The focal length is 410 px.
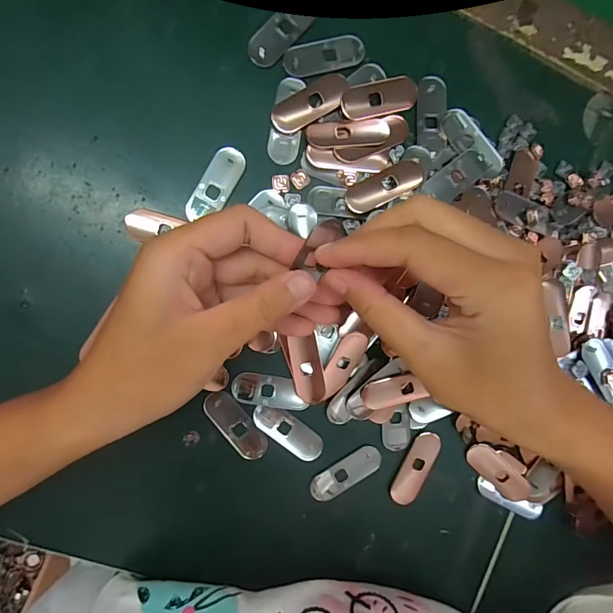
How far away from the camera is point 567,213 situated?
273mm

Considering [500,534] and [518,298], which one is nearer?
[518,298]

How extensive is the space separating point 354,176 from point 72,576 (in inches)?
13.50

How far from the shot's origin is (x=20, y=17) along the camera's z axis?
475 mm

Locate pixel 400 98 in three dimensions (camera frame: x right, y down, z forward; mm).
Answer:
(58, -129, 256)

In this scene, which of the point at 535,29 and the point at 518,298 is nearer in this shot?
the point at 518,298

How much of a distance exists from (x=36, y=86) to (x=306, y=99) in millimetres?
453

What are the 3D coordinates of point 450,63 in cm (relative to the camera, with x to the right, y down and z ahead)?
(9.1, -15.3, 26.1)

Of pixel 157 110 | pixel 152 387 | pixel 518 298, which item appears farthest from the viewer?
pixel 157 110

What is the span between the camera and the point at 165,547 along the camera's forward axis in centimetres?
26.7

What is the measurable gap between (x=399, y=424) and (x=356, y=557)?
94 millimetres

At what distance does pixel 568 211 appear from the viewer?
27.3 cm

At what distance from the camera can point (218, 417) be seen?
9.93 inches

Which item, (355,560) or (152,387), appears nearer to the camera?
(152,387)

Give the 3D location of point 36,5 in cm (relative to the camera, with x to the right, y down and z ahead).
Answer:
(-31.8, -35.4, 48.7)

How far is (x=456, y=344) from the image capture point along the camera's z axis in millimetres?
168

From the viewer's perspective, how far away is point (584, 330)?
0.269m

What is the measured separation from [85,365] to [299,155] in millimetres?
166

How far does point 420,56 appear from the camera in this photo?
0.847 feet

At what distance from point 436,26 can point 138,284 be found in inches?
9.52

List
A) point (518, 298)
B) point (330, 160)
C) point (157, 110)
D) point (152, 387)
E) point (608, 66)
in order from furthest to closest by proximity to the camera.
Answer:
1. point (157, 110)
2. point (608, 66)
3. point (330, 160)
4. point (152, 387)
5. point (518, 298)

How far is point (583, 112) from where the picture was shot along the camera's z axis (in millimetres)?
277
